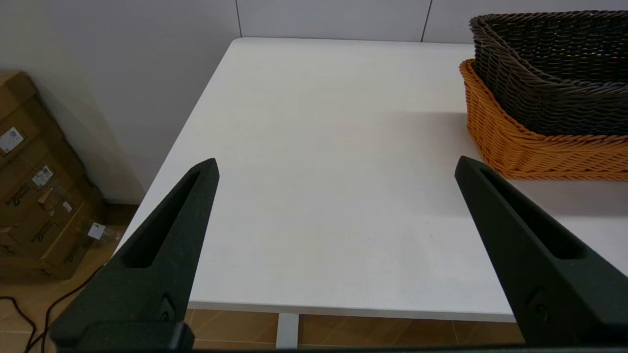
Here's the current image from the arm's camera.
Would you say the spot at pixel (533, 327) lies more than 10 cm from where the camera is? no
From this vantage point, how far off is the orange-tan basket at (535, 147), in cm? roughly 32.4 cm
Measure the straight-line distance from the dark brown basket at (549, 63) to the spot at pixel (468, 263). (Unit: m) roughly 0.332 m
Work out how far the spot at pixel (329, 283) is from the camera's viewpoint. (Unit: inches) roughly 11.7 in
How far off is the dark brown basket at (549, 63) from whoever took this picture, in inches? roughly 17.5 in
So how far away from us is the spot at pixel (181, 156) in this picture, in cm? roughly 41.3 cm
